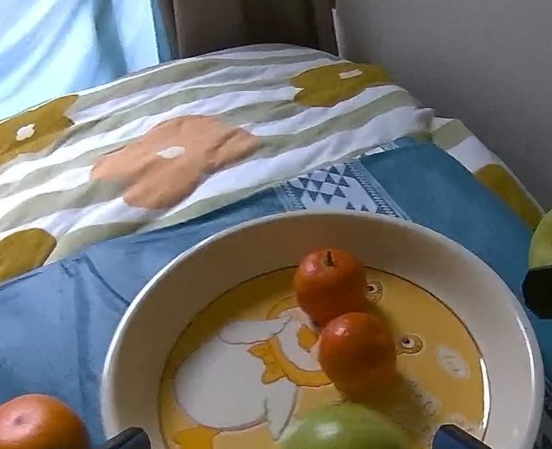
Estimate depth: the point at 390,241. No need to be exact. 28 centimetres.
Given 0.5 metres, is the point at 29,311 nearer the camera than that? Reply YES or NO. YES.
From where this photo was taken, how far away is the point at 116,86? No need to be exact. 114 centimetres.
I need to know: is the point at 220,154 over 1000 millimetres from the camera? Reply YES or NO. NO.
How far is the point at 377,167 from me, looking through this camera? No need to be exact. 38 centimetres.
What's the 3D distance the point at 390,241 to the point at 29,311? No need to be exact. 25 centimetres.
